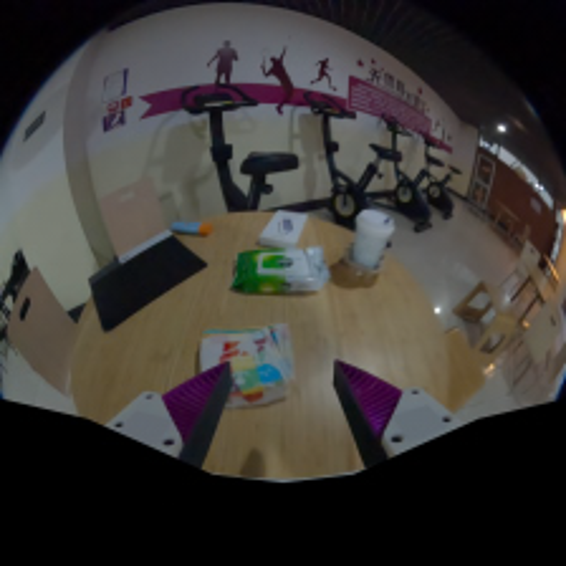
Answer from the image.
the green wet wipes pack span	20.5 cm
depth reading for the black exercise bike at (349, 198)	195.7 cm
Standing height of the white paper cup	15.4 cm
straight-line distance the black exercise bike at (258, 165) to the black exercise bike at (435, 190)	397.7 cm
